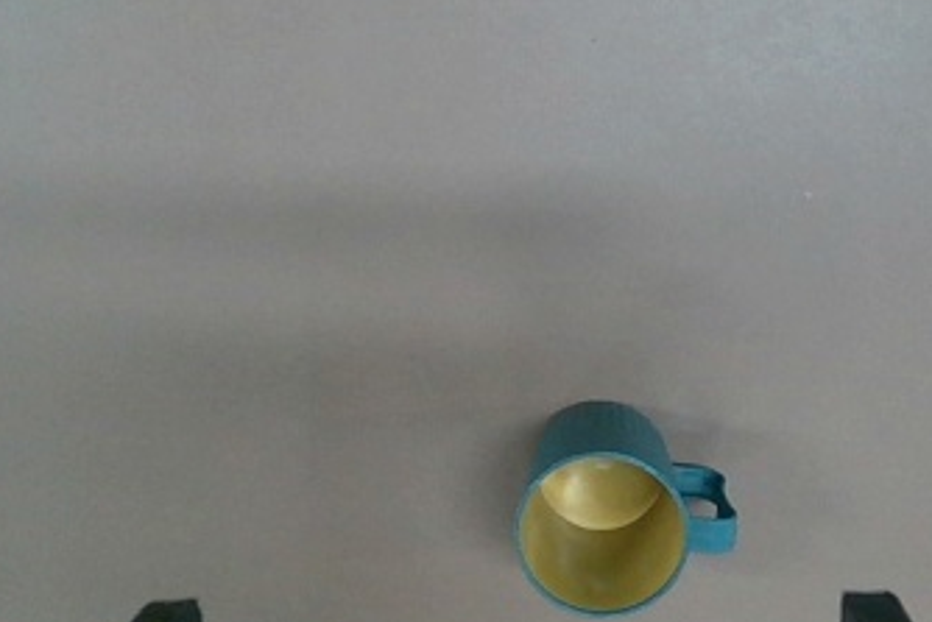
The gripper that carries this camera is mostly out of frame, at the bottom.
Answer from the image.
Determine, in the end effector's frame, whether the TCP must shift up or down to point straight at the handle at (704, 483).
Down
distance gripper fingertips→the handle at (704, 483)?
41.4 centimetres
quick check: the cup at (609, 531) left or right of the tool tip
Right
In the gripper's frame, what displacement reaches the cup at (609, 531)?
Right: 2.2 centimetres, down: 15.6 centimetres, forward: 40.5 centimetres
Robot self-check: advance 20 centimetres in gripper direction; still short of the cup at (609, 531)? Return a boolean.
True
